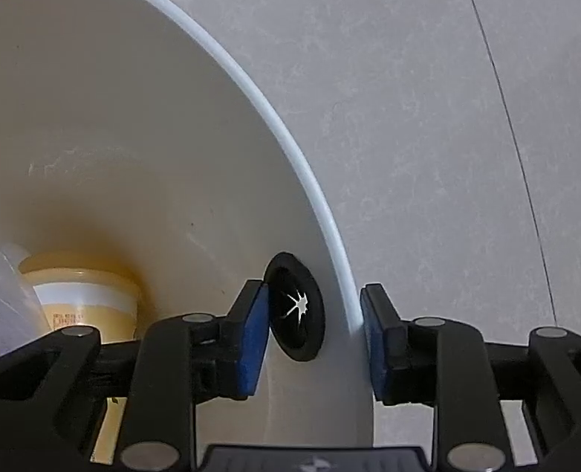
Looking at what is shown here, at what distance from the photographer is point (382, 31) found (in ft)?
1.488

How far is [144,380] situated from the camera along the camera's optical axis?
0.253 feet

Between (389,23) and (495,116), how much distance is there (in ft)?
0.422

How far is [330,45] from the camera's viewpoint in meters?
0.430

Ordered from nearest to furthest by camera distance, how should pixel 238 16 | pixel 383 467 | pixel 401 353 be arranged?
pixel 383 467 → pixel 401 353 → pixel 238 16

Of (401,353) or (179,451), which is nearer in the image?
(179,451)

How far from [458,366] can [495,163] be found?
16.03 inches

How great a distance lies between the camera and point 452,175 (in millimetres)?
432

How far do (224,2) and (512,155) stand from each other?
28.2 centimetres

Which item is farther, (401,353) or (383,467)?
(401,353)

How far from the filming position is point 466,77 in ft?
1.542

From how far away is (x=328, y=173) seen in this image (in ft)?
1.301

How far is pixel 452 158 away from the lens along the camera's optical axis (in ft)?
1.432

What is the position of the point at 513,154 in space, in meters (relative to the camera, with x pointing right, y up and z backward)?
(0.199, 0.070, -0.461)

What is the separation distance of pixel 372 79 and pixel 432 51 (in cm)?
7.8

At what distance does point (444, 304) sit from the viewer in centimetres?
39.6

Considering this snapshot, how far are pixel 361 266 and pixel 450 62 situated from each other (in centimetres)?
21.9

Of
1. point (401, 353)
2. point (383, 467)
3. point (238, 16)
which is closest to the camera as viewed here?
point (383, 467)

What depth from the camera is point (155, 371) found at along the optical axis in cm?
8.0

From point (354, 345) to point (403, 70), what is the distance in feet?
1.244

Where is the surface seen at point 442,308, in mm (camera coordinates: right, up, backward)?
(111, -55, -395)

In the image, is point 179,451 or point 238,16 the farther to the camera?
point 238,16

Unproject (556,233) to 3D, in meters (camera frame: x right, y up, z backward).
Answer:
(0.236, -0.002, -0.453)
